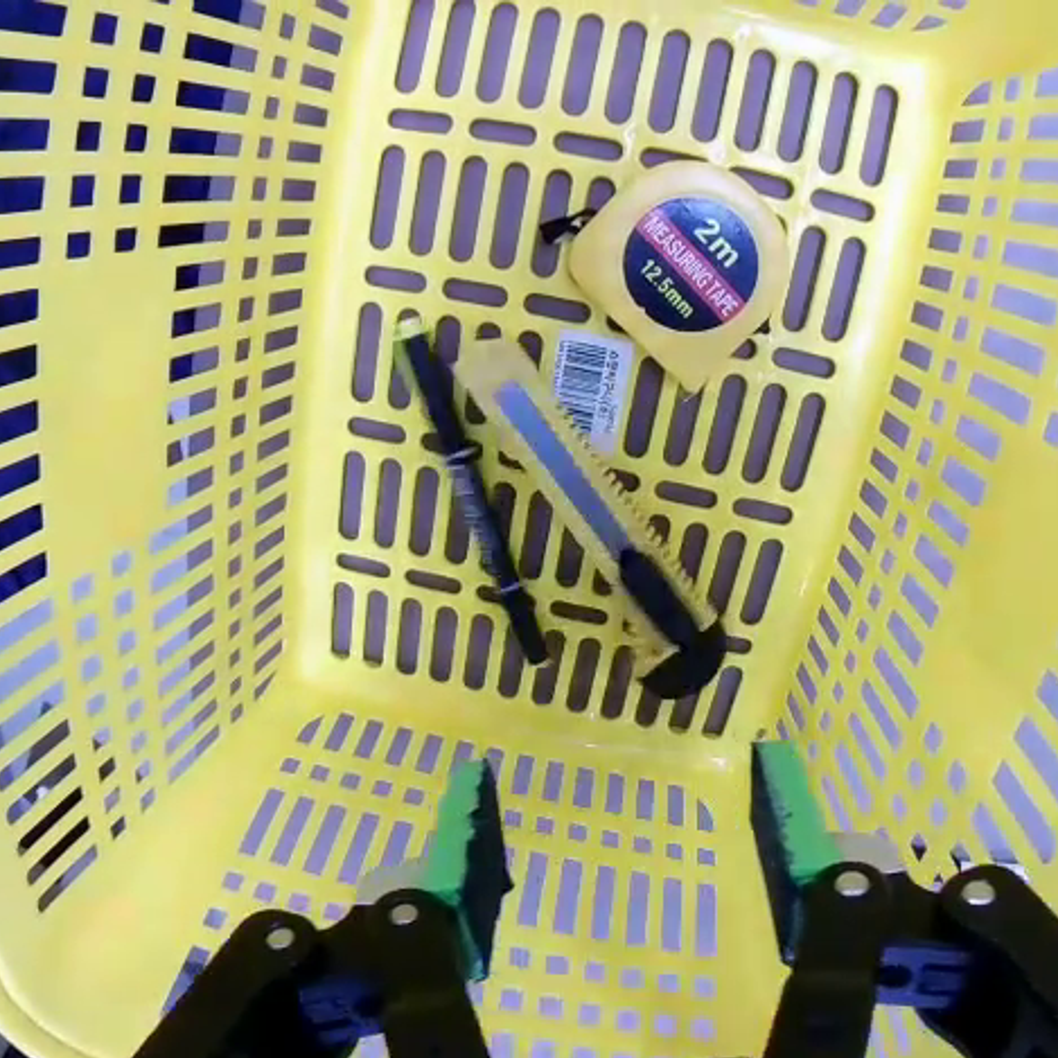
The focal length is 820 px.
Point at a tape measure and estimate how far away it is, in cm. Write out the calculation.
Position in the image: (680, 260)
Opposite edges: (620, 191), (755, 331)
Size in the image = √((755 - 620)² + (331 - 191)²) = 194 px
Physical size ≈ 5.8 cm
Distance from the camera = focal length × physical size / size in the image = 820 × 5.8 / 194 = 24.5 cm
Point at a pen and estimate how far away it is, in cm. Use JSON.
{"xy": [429, 373], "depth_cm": 26.1}
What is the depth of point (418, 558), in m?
0.299
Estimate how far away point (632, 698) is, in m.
0.315
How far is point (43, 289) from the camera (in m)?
0.139
